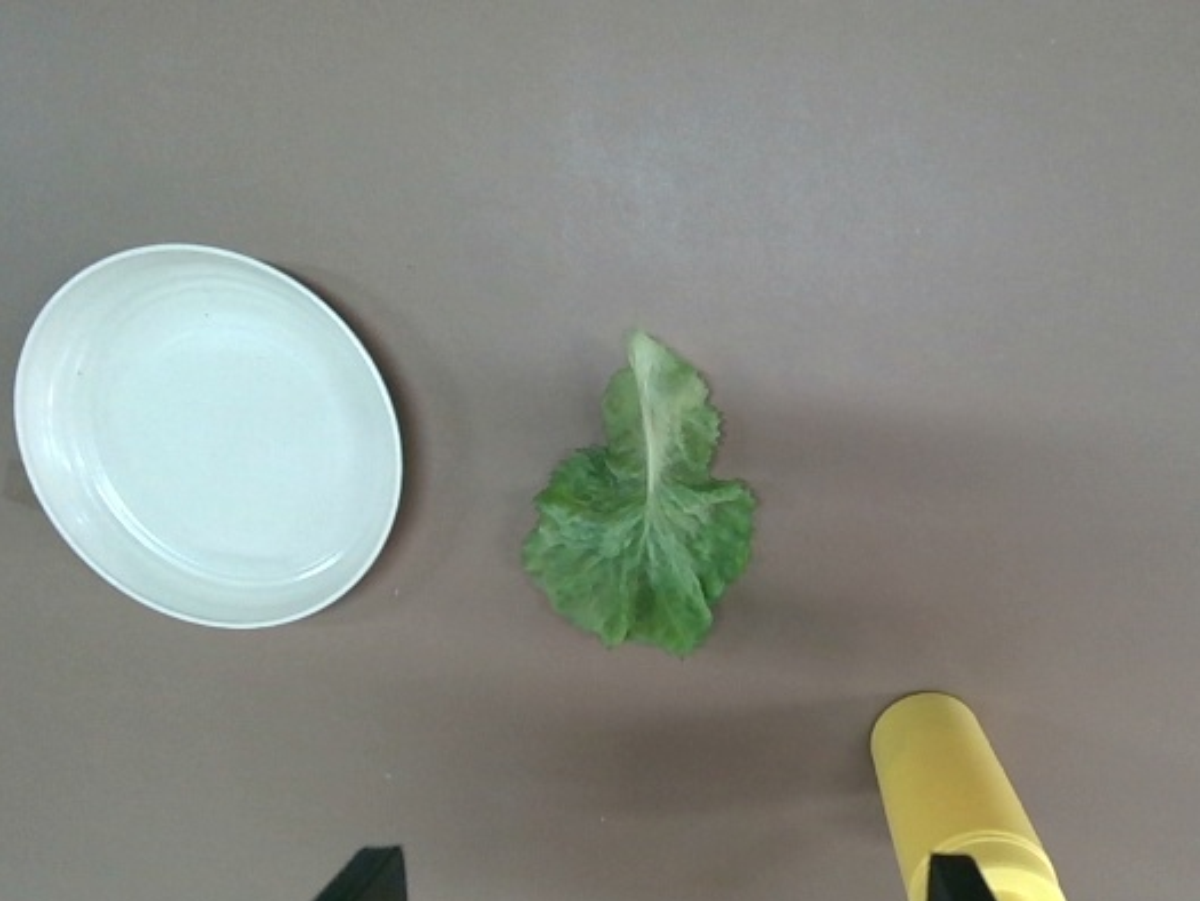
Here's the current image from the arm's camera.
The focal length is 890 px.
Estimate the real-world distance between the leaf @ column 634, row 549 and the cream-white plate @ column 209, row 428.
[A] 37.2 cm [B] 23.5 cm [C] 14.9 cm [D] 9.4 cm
B
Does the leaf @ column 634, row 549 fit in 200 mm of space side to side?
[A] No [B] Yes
B
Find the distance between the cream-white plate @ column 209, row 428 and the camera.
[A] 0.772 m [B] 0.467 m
B
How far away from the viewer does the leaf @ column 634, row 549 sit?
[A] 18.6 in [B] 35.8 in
A
